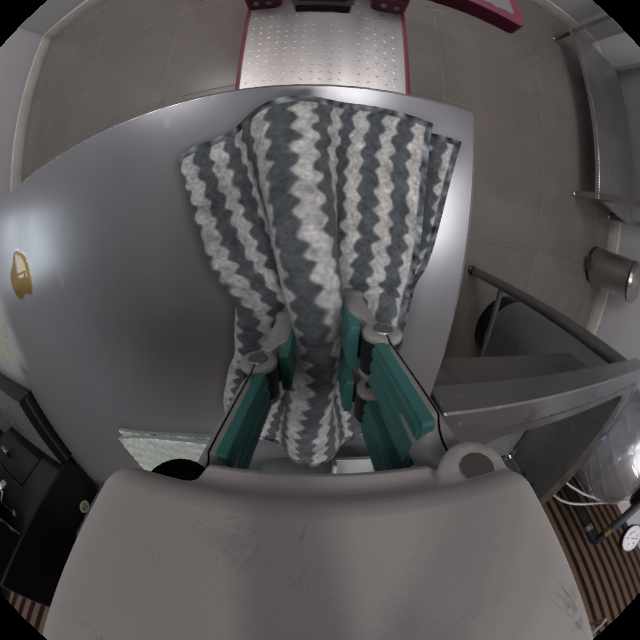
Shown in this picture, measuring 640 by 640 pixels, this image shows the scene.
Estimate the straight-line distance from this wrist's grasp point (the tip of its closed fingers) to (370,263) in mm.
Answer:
48

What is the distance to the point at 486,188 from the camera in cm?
82.4

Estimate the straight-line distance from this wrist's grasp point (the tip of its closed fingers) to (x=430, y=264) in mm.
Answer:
79

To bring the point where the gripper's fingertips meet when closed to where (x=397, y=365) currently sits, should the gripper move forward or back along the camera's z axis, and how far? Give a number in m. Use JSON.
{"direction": "back", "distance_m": 0.059}

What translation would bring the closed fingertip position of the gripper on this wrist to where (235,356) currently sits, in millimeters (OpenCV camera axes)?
(-50, 12, 16)

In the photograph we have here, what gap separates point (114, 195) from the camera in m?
0.115

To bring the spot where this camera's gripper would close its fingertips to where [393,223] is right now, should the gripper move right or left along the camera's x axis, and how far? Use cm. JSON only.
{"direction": "right", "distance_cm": 3.8}

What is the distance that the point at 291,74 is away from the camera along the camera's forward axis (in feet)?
1.623

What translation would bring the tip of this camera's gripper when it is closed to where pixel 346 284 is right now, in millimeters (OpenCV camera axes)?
(15, -29, 3)

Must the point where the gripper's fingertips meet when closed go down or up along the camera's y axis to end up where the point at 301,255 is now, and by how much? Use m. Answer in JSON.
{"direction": "up", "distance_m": 0.036}

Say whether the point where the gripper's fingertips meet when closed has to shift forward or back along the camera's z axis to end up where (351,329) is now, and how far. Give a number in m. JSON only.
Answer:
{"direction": "back", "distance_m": 0.036}

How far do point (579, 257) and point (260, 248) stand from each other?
5.886 ft

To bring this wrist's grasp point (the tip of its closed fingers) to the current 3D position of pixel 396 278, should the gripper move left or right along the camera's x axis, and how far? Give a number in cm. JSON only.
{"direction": "right", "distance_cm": 4.1}

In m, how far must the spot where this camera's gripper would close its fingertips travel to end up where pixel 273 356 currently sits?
0.037

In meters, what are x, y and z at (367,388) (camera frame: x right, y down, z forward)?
(0.019, 0.028, 0.099)

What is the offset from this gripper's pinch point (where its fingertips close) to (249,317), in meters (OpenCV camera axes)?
(-0.038, -0.012, 0.005)

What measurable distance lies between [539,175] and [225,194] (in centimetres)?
144.5

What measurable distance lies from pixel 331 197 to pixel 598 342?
2.317 feet

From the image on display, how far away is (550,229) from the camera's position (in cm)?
86.5

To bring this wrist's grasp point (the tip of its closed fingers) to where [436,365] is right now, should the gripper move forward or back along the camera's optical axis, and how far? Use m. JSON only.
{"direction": "forward", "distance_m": 0.036}
